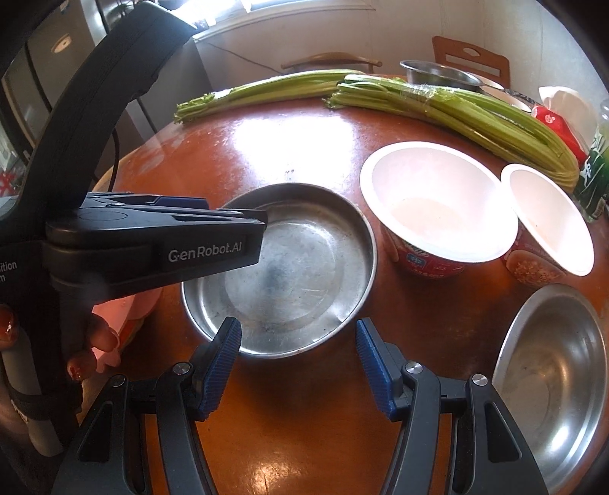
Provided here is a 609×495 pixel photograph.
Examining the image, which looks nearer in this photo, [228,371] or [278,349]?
[228,371]

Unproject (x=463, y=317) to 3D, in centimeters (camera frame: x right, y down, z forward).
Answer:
(10.8, 3.8, 12.6)

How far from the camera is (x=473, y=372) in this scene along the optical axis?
105 mm

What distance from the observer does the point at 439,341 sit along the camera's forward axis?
0.401 ft

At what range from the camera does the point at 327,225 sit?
0.18 metres

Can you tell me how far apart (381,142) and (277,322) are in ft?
0.76

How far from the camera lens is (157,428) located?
0.12 meters

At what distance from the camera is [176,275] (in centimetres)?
6.7

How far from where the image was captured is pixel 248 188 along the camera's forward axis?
0.761 ft

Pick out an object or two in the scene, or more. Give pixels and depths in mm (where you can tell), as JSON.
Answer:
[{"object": "steel bowl", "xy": [551, 377]}, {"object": "flat steel plate", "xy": [289, 267], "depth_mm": 169}]

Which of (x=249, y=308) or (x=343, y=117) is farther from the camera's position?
(x=343, y=117)

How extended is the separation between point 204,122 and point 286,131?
0.23 metres

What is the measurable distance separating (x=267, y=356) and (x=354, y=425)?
65mm

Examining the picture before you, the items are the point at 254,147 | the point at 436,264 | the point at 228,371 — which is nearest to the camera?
the point at 228,371

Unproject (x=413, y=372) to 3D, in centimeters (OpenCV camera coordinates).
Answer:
(4.1, 4.1, 7.1)

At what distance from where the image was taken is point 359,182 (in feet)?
0.68

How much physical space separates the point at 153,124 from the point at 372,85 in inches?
32.60

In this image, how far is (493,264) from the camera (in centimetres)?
13.9
